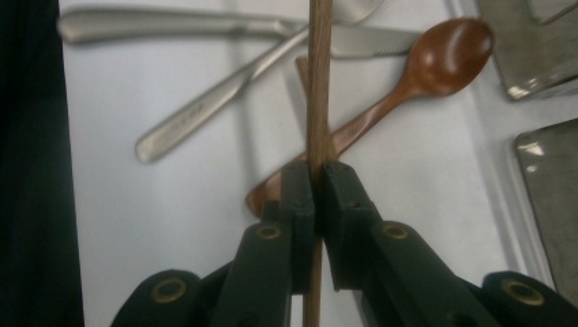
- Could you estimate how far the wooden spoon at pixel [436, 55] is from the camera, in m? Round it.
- 0.17 meters
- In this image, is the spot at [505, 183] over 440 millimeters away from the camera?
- nope
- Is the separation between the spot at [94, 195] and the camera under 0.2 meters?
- yep
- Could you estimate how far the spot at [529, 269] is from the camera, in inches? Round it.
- 7 inches
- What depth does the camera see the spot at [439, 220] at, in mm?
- 170 millimeters
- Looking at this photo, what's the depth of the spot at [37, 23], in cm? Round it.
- 14 centimeters
